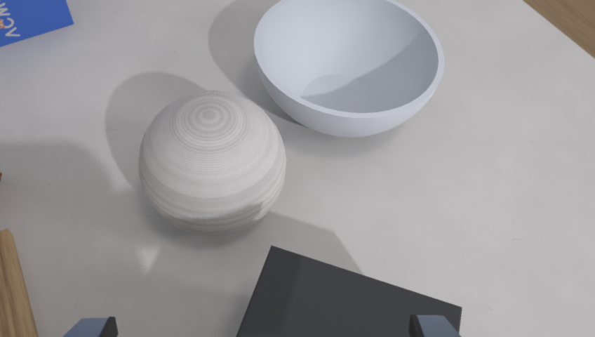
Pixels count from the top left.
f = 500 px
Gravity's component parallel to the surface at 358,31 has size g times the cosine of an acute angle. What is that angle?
31°
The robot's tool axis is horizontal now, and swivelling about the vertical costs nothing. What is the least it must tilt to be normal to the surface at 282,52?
35°
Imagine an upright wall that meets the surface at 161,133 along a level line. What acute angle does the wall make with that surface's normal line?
37°
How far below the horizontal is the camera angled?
54°
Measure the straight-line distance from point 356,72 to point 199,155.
5.9 inches
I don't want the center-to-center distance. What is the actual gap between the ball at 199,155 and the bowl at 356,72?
0.6 inches
